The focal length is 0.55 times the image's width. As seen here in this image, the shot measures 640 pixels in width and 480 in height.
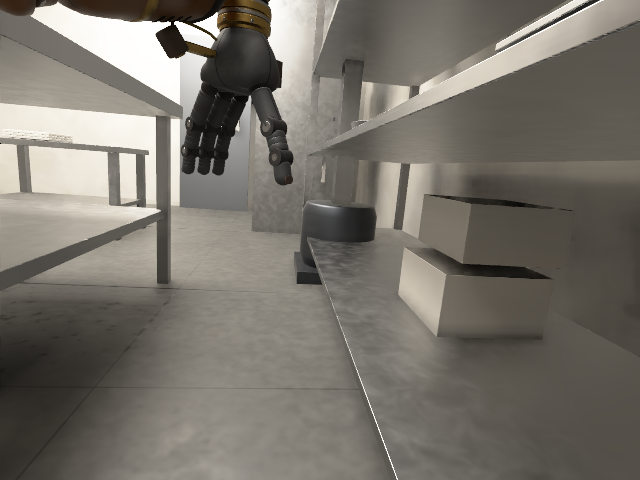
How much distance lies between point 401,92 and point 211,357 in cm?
292.0

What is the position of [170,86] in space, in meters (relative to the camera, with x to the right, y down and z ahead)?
(-1.842, -1.892, 4.481)

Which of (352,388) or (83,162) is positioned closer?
(352,388)

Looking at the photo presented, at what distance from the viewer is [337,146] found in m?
1.260

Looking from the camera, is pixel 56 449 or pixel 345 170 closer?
pixel 56 449

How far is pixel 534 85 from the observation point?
0.298 metres

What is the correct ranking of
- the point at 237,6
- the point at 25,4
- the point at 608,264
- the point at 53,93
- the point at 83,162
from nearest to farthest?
the point at 25,4 < the point at 237,6 < the point at 608,264 < the point at 53,93 < the point at 83,162

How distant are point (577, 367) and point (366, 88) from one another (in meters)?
4.509

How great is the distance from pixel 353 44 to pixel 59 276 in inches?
71.38

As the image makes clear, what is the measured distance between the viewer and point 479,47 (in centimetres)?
161.0

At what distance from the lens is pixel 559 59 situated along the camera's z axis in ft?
0.764

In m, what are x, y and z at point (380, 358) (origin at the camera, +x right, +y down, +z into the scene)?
(0.126, 0.247, 0.759)

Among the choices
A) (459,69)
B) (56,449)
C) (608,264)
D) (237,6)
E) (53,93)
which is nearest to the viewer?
(237,6)

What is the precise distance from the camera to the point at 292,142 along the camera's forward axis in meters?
3.267

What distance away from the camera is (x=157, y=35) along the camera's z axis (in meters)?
0.350

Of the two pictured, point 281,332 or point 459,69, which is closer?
point 281,332

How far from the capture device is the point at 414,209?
280.3cm

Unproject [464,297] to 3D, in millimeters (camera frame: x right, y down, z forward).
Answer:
(345, 137, 869)

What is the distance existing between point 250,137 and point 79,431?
4.273 meters

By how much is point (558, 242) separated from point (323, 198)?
8.614 ft

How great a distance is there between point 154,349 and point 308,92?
2.639m

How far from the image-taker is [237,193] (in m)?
4.694

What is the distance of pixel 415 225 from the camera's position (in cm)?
276.5
